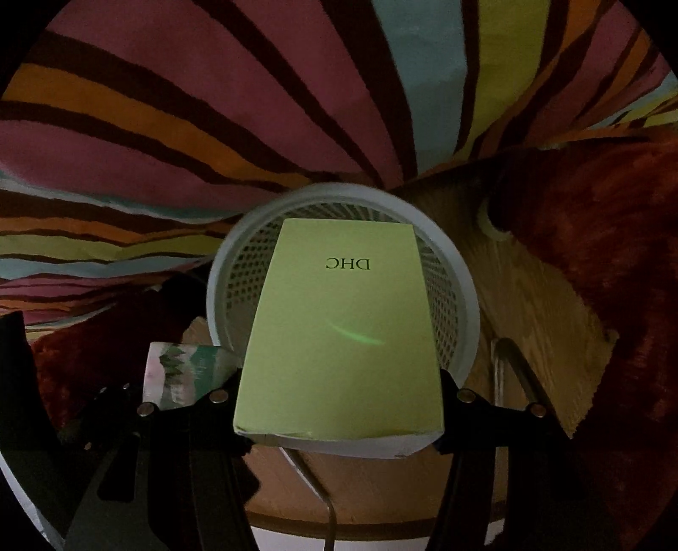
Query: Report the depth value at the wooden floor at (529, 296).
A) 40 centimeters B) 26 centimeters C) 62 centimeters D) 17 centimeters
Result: A
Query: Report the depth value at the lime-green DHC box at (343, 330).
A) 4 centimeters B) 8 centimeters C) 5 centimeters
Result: B
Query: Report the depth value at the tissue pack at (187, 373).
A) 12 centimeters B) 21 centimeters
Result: A
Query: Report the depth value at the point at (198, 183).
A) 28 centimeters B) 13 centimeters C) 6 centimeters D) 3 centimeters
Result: B
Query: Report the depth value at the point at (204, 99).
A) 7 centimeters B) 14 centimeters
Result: A
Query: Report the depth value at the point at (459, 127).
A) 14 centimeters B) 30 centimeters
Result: A
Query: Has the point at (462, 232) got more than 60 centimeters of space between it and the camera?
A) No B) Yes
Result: A
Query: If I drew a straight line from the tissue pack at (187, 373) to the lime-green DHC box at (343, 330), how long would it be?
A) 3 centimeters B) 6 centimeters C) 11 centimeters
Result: C
